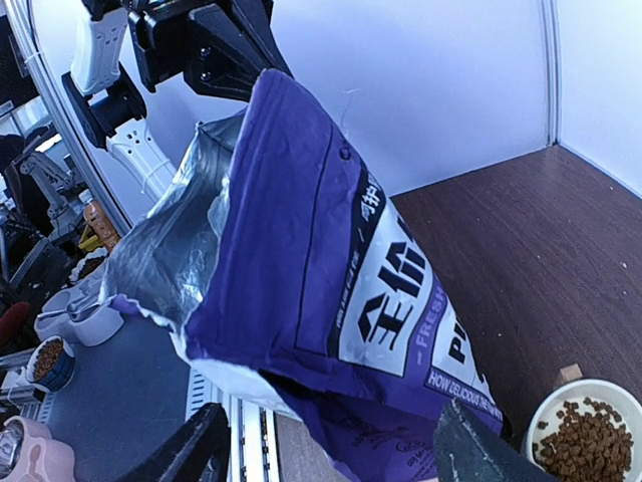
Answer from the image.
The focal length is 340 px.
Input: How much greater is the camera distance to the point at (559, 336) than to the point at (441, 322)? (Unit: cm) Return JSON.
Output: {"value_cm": 15.5}
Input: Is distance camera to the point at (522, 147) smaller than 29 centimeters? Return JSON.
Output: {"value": false}
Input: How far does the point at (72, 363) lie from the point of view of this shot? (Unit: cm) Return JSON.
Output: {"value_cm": 48.4}
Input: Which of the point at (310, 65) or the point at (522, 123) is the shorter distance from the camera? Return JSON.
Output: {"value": "point at (310, 65)"}
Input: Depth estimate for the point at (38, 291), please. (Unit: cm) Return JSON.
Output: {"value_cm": 250.0}
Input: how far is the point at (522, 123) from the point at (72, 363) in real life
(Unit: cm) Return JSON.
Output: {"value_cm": 107.1}
